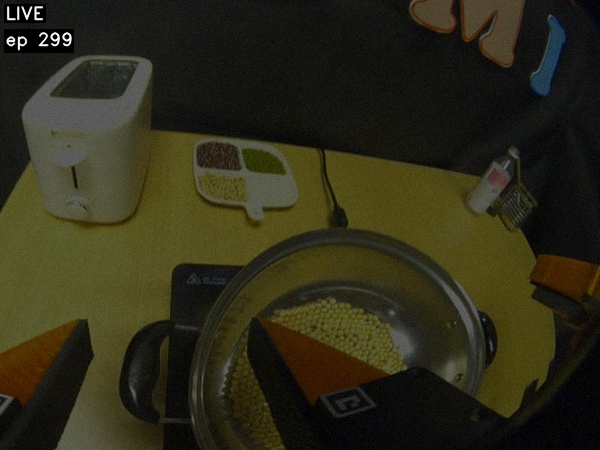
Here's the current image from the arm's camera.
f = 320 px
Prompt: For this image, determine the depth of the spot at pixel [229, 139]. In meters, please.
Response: roughly 0.509m

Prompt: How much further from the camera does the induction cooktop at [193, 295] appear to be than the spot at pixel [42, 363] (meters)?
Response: roughly 0.177m

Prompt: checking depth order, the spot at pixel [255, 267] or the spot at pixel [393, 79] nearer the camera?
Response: the spot at pixel [255, 267]

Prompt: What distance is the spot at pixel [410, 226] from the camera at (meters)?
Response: roughly 0.462m

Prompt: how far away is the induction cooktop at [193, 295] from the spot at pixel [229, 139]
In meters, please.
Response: roughly 0.351m

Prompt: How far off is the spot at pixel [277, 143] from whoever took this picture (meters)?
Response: roughly 0.528m

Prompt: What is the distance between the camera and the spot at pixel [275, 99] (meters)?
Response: roughly 0.475m

